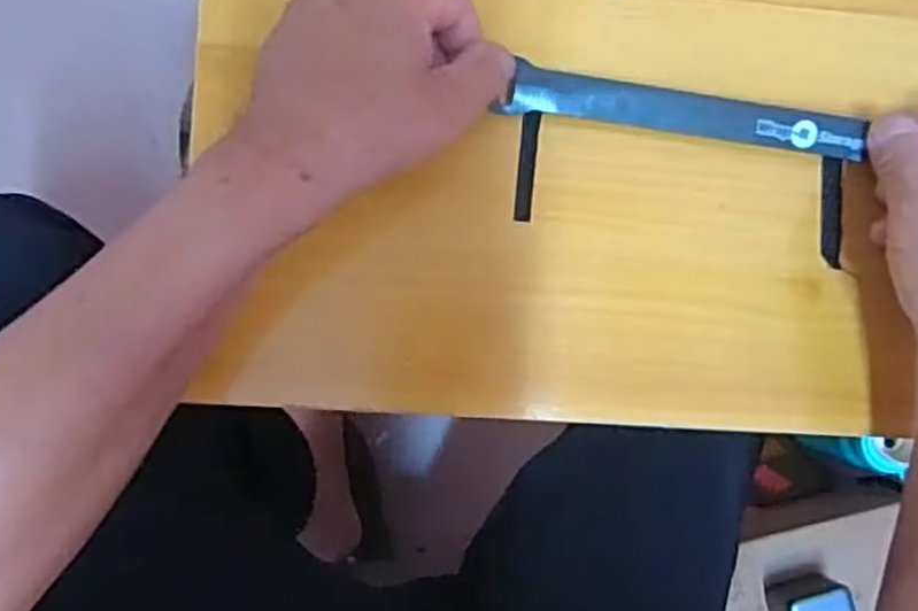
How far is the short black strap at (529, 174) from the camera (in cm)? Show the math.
Opposite edges: (532, 114), (521, 223)
Real size ≈ 5.3 cm
Apparent size = sqrt((532 - 521)^2 + (223 - 114)^2) = 110 px
Focal length ≈ 840 px
Depth = focal length * real size / apparent size = 840 * 5.3 / 110 = 40.5 cm
